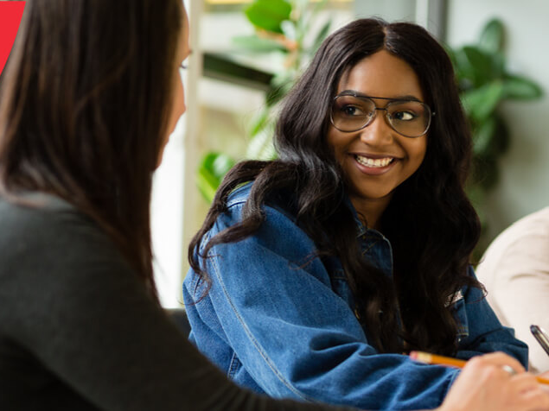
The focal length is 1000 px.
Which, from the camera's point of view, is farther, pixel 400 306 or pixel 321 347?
pixel 400 306

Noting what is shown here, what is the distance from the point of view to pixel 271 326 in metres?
1.42

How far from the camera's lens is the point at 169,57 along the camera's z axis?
107cm

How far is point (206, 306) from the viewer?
1616 millimetres

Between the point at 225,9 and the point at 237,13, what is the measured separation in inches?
2.7

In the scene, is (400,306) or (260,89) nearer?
(400,306)

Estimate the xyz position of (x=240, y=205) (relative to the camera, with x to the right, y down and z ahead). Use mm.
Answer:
(-53, 1, 1584)

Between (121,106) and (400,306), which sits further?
(400,306)

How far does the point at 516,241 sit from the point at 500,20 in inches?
122

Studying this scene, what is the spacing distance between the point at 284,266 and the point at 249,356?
141mm

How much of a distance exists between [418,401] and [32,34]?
71 centimetres

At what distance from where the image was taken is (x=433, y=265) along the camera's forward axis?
1.82 meters

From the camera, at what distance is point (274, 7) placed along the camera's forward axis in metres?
4.41

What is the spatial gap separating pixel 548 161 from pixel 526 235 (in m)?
2.84

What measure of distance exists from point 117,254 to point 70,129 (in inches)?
5.6

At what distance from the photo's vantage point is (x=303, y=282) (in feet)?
4.85

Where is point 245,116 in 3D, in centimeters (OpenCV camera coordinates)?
(-14, -42, 471)

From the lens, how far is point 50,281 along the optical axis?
2.99 ft

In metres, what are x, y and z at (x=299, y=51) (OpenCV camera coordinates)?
(0.12, -0.71, 4.58)

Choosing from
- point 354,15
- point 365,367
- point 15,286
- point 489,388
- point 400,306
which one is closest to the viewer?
point 15,286

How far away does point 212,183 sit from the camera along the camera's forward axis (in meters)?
4.01

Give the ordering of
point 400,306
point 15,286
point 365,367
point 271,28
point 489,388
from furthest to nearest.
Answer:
point 271,28, point 400,306, point 365,367, point 489,388, point 15,286

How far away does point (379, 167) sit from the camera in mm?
1738
